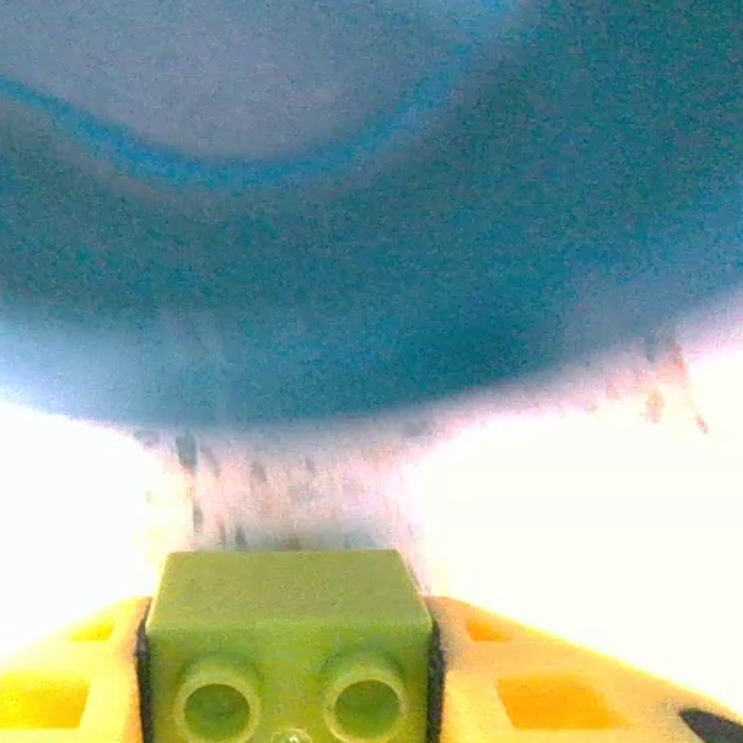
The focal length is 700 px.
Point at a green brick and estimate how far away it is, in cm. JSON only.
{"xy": [288, 656], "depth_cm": 7.4}
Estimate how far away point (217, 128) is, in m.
0.091
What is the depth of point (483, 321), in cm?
9.8
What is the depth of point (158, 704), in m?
0.064
